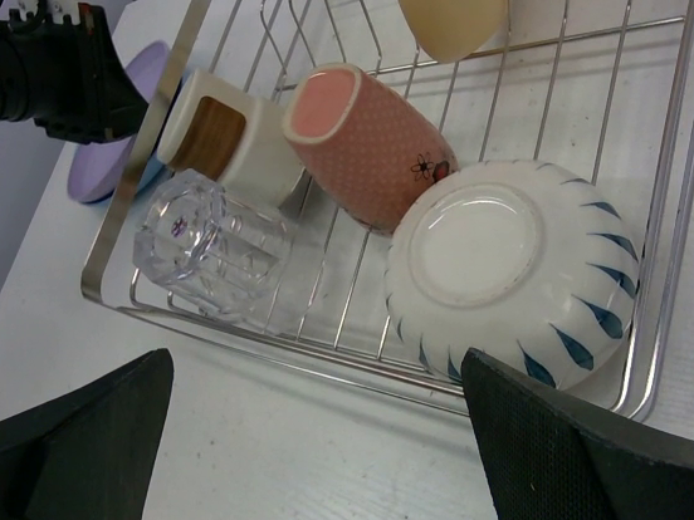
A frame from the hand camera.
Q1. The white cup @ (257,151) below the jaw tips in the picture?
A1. No.

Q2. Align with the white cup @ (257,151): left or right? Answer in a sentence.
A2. To reach the white cup @ (257,151), the hand has to go left.

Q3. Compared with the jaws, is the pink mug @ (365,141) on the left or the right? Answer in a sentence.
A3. With respect to the fingers, the pink mug @ (365,141) is located on the right.

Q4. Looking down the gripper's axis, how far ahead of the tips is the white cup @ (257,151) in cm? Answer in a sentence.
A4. Looking down the gripper's axis, the fingertips are behind the white cup @ (257,151) by 17.5 cm.

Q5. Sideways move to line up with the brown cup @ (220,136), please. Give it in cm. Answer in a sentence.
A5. Taken left-right from the claw, the brown cup @ (220,136) is located 5.7 cm to the left.

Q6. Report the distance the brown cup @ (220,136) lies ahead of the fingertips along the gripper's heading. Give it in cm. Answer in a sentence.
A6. Projected onto the approach axis, the distance from the fingertips to the brown cup @ (220,136) comes to 17.6 cm.

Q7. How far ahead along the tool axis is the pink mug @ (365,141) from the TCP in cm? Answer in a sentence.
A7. Along the gripper's pointing direction, the pink mug @ (365,141) lies ahead of the fingertips by 11.1 cm.

